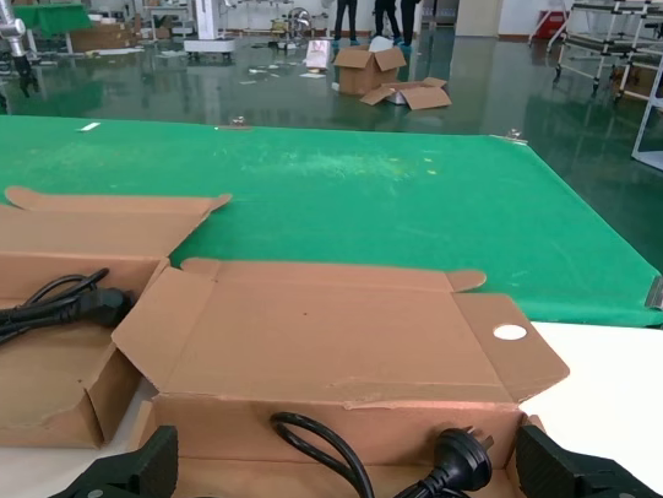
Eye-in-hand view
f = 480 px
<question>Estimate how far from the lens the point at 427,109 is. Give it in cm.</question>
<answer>~365.0 cm</answer>
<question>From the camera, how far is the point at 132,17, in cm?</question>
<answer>~637.0 cm</answer>
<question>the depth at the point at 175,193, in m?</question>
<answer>~0.679 m</answer>
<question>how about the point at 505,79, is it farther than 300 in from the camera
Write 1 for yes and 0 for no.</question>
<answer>0</answer>
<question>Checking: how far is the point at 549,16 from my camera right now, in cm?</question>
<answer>~621.9 cm</answer>
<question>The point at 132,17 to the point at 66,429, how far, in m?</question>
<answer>~7.332 m</answer>
